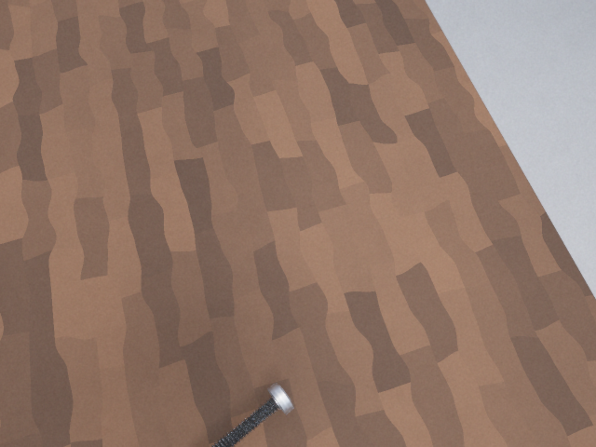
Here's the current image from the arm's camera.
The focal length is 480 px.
Going straight from the bolt at [258, 416] to the spot at [461, 341] covers 8.6cm.
The spot at [186, 394] is at a depth of 18.2cm.
The depth at the bolt at [258, 416] is 17.2cm.
From the viewpoint of this photo, the spot at [461, 341] is 19.6cm away.
